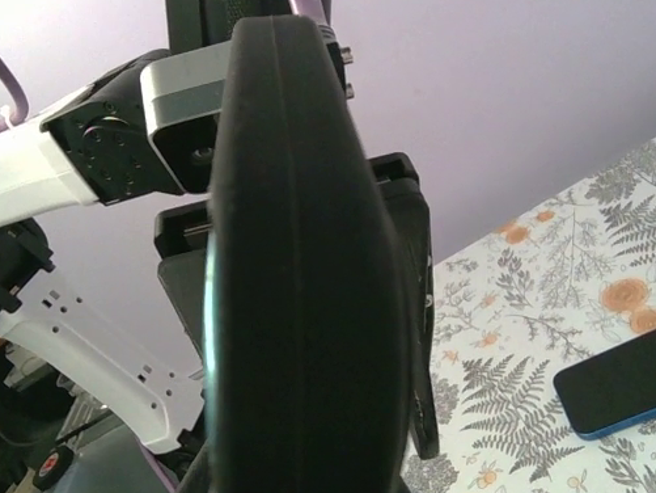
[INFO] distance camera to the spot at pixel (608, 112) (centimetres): 72
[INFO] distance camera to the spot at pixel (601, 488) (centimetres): 8
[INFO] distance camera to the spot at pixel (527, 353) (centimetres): 55
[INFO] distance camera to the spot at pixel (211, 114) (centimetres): 15
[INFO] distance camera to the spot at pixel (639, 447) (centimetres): 43
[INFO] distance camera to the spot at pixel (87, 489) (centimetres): 85
